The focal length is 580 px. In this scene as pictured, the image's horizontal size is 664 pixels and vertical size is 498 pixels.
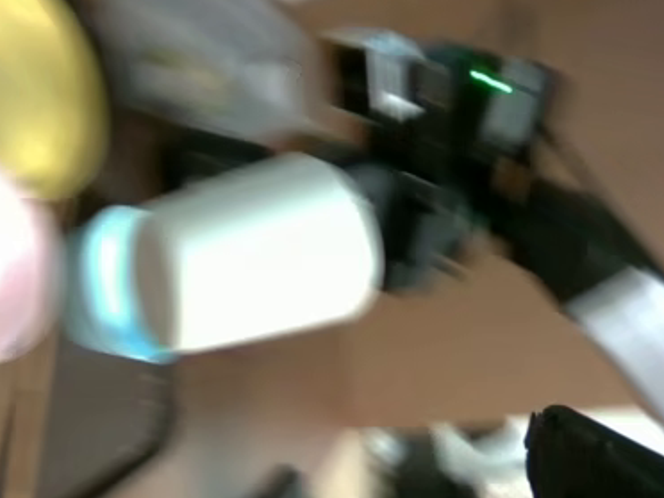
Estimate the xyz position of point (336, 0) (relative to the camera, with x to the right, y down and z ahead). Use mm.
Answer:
(6, -452, 1053)

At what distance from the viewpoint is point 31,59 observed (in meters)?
0.414

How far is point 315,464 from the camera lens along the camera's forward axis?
2.718 ft

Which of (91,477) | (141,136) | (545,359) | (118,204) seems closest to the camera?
(91,477)

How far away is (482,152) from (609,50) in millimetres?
698

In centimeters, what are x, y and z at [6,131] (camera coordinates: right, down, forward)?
(-23.1, -8.4, 38.0)

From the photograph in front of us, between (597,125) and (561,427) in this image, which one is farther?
(597,125)

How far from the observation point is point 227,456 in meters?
0.601

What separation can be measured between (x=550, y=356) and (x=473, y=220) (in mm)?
631

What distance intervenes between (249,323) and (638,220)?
854mm

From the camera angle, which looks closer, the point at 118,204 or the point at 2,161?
the point at 2,161

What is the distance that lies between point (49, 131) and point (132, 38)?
0.579ft

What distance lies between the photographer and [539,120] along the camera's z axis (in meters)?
0.364

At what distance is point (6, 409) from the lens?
34.5 centimetres

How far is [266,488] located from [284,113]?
48.0cm

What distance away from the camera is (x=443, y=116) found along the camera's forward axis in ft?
1.084

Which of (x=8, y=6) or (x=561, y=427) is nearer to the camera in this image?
(x=561, y=427)

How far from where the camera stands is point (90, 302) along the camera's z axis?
1.276 feet

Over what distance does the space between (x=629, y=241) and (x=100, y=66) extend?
17.25 inches

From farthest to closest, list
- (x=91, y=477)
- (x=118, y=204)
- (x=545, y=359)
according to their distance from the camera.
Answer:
(x=545, y=359) > (x=118, y=204) > (x=91, y=477)

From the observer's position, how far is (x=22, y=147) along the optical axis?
15.44 inches

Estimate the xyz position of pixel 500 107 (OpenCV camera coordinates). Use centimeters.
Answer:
(9.6, -8.2, 35.1)

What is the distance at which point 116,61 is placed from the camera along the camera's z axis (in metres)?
0.529
